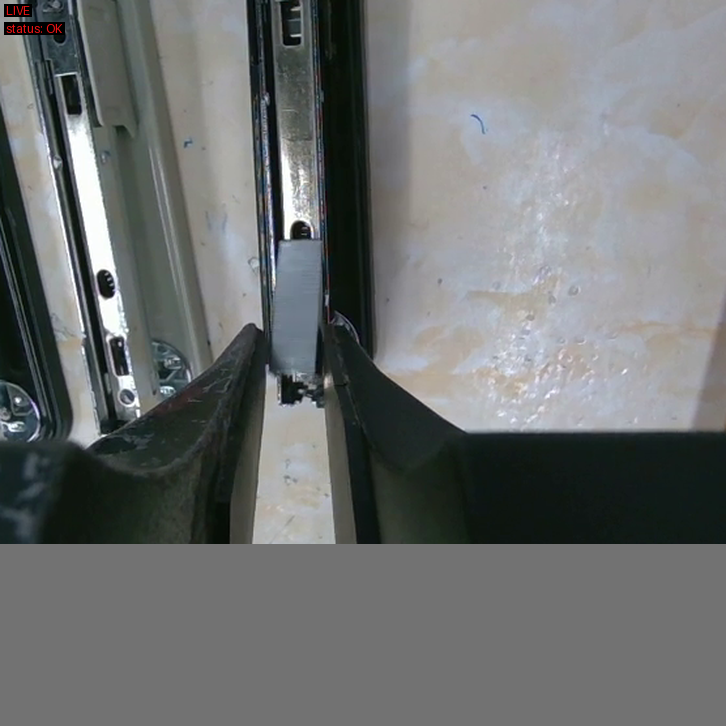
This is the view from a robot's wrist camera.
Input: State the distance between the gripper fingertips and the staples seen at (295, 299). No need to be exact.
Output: 1 cm
